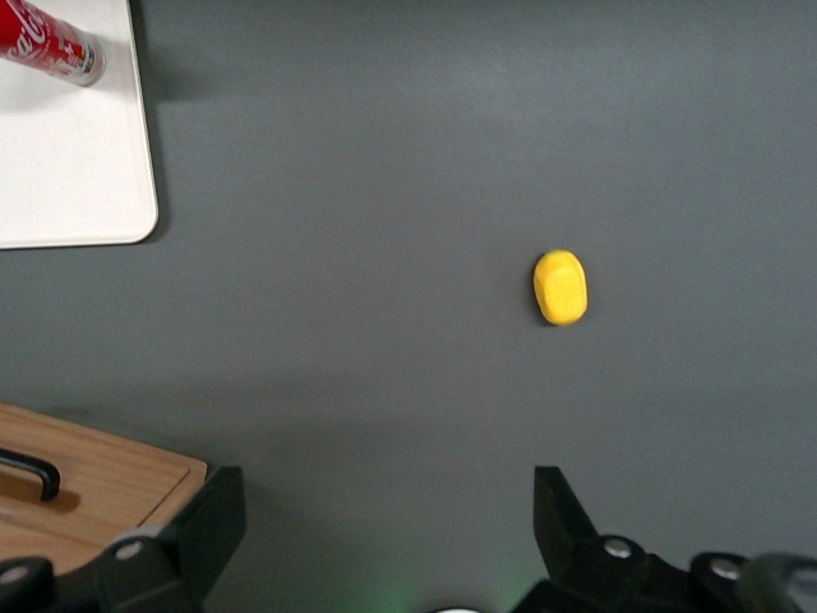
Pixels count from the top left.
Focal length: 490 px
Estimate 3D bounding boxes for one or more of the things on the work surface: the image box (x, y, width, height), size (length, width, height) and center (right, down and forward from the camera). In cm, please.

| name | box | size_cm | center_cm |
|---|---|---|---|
| yellow oval object | [534, 250, 53, 76] | [7.6, 5.1, 4.4] | [15.7, -2.2, 52.2] |

